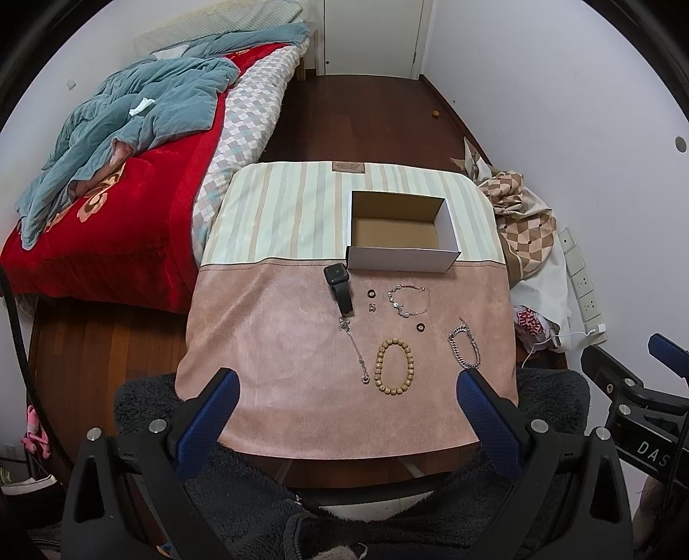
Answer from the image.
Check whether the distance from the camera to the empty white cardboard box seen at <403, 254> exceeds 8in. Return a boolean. true
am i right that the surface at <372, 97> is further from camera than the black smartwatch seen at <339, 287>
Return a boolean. true
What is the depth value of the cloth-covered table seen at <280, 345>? 15.6in
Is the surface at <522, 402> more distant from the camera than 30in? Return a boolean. false
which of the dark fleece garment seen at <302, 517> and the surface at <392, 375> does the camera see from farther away the surface at <392, 375>
